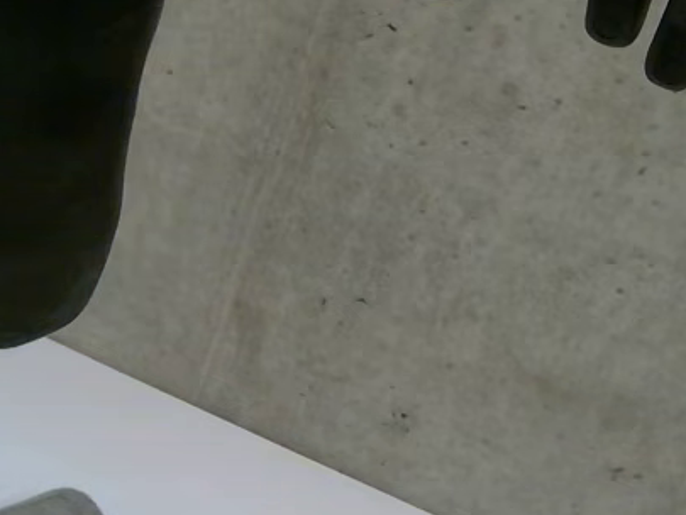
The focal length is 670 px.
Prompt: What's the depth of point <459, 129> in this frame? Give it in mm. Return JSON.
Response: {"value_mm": 617}

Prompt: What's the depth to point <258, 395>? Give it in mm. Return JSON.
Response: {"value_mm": 699}

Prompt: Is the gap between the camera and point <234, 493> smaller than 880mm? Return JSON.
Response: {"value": true}

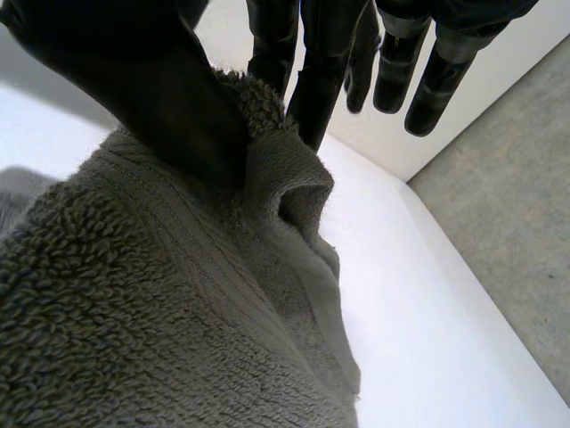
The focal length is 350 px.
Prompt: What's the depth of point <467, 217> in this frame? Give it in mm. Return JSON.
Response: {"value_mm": 673}

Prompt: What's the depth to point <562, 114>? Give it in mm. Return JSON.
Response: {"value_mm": 574}

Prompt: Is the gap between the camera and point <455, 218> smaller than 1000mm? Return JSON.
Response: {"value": true}

